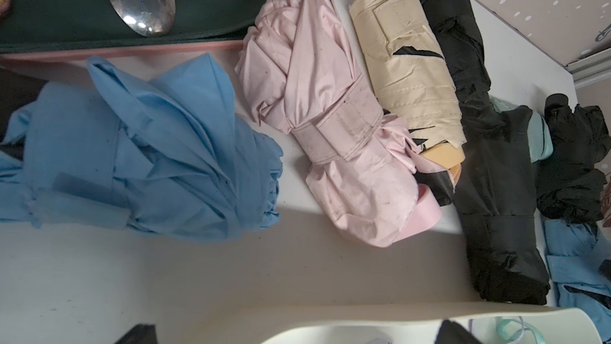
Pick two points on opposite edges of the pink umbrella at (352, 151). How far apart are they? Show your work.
Real size ≈ 17.3 cm
Edges: (260, 10), (408, 237)
Apparent size = sqrt((408 - 260)^2 + (237 - 10)^2) = 271 px
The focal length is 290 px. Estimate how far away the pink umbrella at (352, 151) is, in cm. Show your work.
Depth = focal length * real size / apparent size = 290 * 17.3 / 271 = 18.5 cm
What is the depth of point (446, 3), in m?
0.30
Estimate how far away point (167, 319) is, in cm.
16.4
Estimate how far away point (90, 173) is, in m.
0.12
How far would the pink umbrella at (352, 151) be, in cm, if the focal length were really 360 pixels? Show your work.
Depth = focal length * real size / apparent size = 360 * 17.3 / 271 = 23.0 cm
